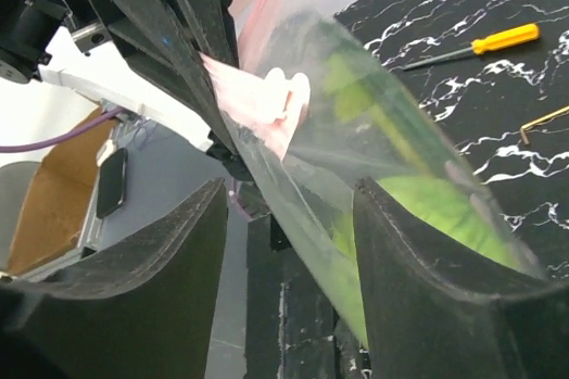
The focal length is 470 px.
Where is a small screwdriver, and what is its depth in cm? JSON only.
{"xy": [522, 34], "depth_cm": 49.5}
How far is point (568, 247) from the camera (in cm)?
38.1
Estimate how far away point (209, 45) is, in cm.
17.7
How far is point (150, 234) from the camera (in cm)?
9.6
